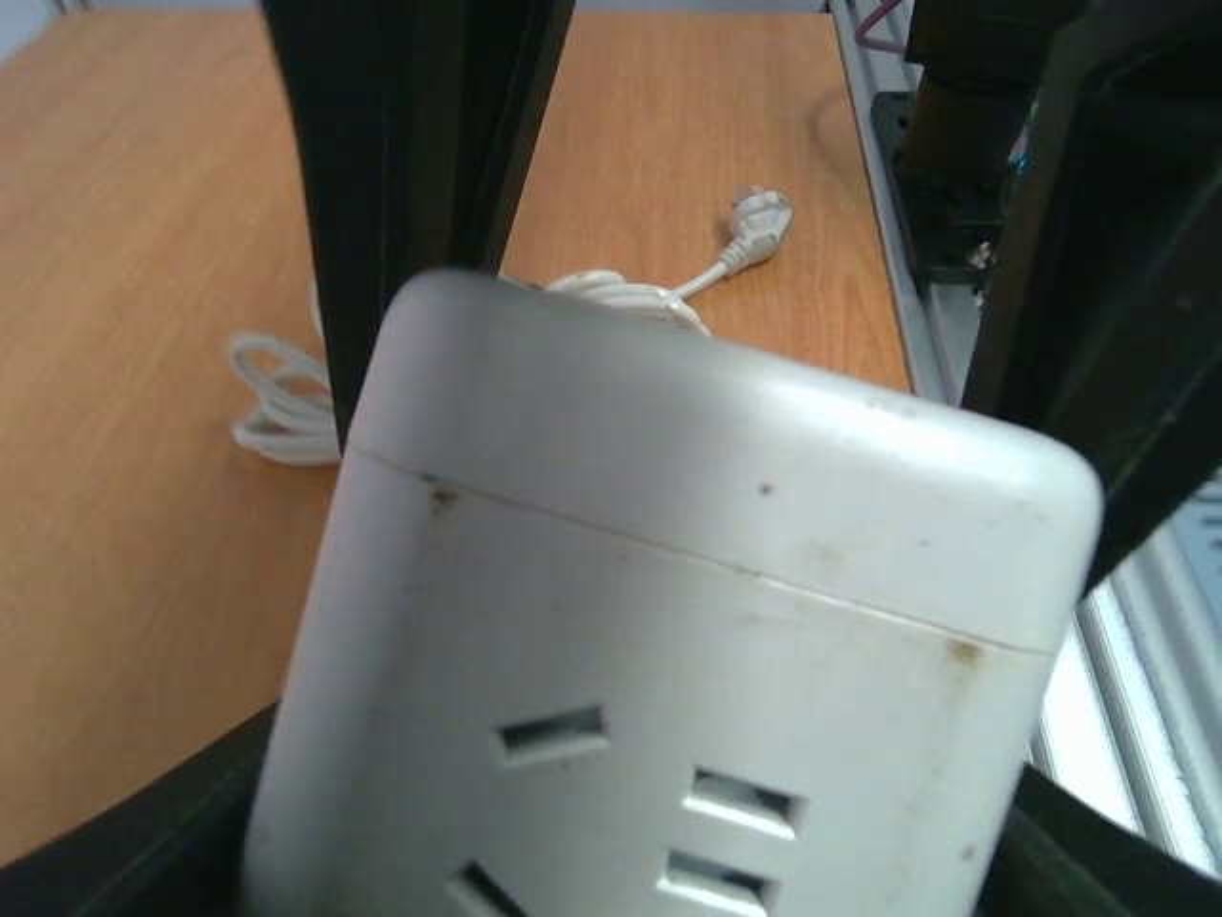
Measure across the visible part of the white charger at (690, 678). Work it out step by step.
Physical size ≈ 5.4 cm
Edge pixels: (314, 582), (1020, 763)
Apparent size = √((1020 - 314)² + (763 - 582)²) = 729 px
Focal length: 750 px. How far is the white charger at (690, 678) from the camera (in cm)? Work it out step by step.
Depth = focal length · physical size / apparent size = 750 · 5.4 / 729 = 5.6 cm
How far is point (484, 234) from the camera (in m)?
0.09
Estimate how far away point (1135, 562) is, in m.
0.29
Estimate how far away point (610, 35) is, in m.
0.62
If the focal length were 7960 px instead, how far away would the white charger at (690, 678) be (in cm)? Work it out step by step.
Depth = focal length · physical size / apparent size = 7960 · 5.4 / 729 = 59.0 cm
